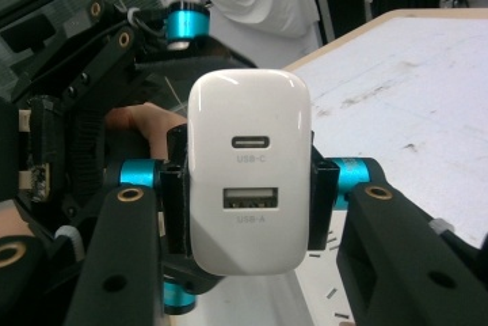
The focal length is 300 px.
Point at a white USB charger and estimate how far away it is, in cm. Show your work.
Position in the image: (250, 177)
Edges: (249, 69), (249, 275)
Span in the image = 275 - 69 = 206 px
Real span ≈ 6.1 cm
Distance = focal length × real span / span in the image = 300 × 6.1 / 206 = 8.9 cm
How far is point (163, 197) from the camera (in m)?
0.088
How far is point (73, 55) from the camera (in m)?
0.130
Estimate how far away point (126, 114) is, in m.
0.166
